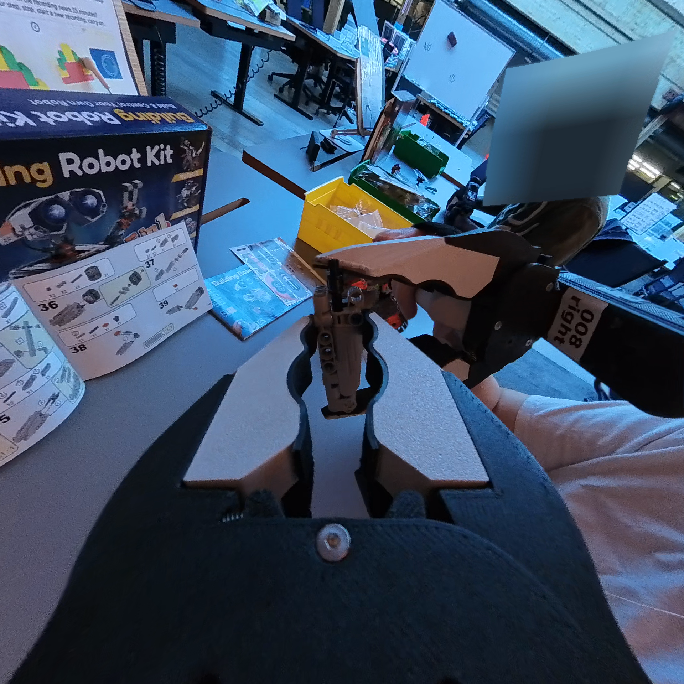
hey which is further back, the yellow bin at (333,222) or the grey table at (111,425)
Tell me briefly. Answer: The yellow bin is more distant.
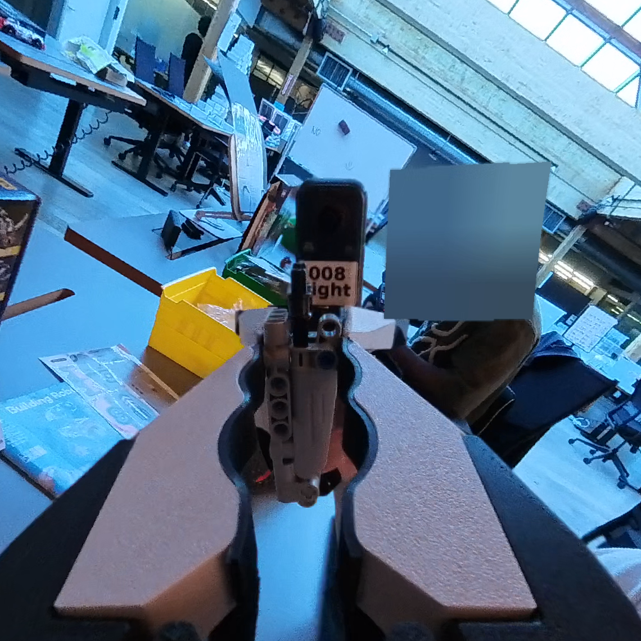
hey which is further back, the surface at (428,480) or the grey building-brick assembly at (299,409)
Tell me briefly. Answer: The grey building-brick assembly at (299,409) is more distant.
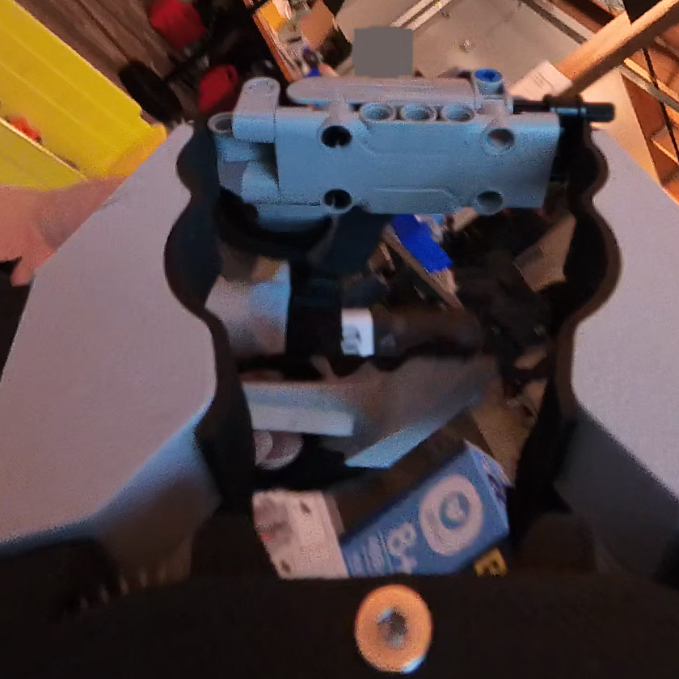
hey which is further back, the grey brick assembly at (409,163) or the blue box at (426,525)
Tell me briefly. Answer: The blue box is more distant.
